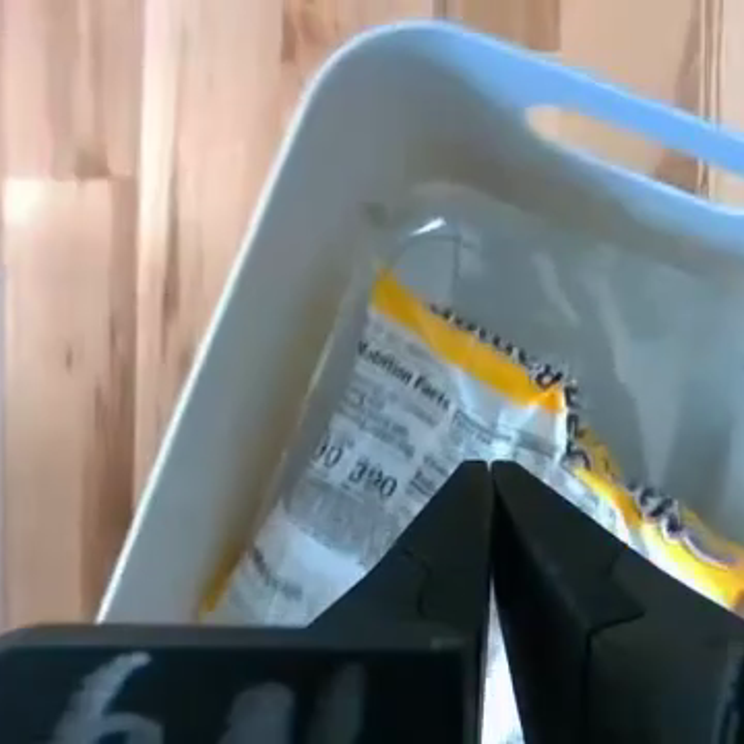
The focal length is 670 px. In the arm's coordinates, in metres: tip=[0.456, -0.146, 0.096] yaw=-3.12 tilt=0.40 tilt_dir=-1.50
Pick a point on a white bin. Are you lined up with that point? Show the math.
White bin: pixel (637, 269)
Spot straight below the gripper: (475, 455)
Offset right in the image ≈ 0.050 m
Offset up in the image ≈ 0.057 m
Image right, in the arm's axes = (cos(yaw), sin(yaw)) = (cos(-3.12), sin(-3.12)) = (-1.000, -0.022)
Image up, in the arm's axes = (-sin(yaw), cos(yaw)) = (0.022, -1.000)
Move = offset right × image right + offset up × image up = 0.050 × (-1.000, -0.022) + 0.057 × (0.022, -1.000) = (-0.049, -0.058) m
Target = tip + move = (0.456, -0.146) + (-0.049, -0.058) = (0.407, -0.204) m
Length of the move = √((-0.049)² + (-0.058)²) = 0.076 m
Lined up (within 0.02 m)? 0.076 ≥ 0.02, so no
